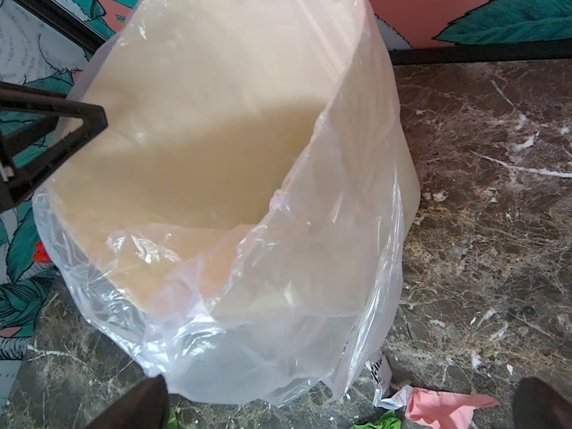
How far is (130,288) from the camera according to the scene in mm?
201

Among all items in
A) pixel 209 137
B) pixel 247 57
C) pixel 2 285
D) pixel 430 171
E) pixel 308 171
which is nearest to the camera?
pixel 308 171

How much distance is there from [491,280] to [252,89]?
0.992 ft

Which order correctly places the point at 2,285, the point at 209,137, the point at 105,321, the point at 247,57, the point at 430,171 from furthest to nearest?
the point at 2,285, the point at 430,171, the point at 209,137, the point at 247,57, the point at 105,321

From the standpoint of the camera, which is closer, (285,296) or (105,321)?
(285,296)

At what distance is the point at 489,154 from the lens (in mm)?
364

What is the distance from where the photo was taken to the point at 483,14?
1.264 ft

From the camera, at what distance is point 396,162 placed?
0.238 meters

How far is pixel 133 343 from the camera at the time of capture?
0.621 ft

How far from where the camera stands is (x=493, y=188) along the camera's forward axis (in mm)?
354

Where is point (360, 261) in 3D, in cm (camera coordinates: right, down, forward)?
(5.0, 2.9, 22.5)

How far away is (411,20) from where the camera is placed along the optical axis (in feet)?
1.425

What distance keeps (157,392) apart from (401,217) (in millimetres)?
201

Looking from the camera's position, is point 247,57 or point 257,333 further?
point 247,57

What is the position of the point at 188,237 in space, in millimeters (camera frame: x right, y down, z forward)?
(-57, 13, 226)

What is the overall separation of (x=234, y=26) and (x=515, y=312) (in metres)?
0.361

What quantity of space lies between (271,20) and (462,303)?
1.024ft

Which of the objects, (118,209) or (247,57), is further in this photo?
(247,57)

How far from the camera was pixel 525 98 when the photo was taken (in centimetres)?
35.7

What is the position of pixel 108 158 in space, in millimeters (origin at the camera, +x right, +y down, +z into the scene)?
(-132, -41, 289)

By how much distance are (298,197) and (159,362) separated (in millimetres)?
93

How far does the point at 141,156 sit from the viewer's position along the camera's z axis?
0.314 metres

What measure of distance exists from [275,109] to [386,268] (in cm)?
19.6
